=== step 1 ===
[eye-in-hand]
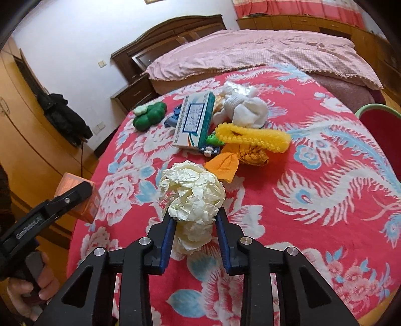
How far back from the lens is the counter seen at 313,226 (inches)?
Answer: 4.1 inches from the camera.
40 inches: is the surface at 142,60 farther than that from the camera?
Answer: yes
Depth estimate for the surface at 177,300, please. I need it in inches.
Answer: It's roughly 4.4 inches from the lens.
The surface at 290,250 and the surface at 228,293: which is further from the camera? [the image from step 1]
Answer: Probably the surface at 228,293.
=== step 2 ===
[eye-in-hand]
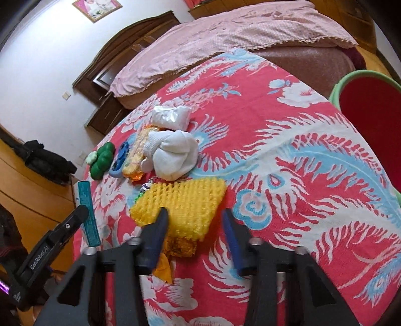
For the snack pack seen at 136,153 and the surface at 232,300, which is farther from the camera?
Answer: The snack pack seen at 136,153 is further away.
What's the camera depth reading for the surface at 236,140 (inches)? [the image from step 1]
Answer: 5.8 inches, roughly.
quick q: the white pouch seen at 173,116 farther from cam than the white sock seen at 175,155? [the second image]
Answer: yes
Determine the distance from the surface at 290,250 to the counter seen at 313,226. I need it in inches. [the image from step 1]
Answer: It comes to 2.8 inches.
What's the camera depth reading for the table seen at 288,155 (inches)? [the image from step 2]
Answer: Around 4.8 inches.
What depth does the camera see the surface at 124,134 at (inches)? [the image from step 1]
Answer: About 15.3 inches from the camera.
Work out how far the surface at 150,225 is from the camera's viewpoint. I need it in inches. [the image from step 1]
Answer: Roughly 7.0 inches from the viewpoint.
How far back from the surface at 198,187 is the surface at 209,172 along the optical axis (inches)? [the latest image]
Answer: Something like 0.9 inches.
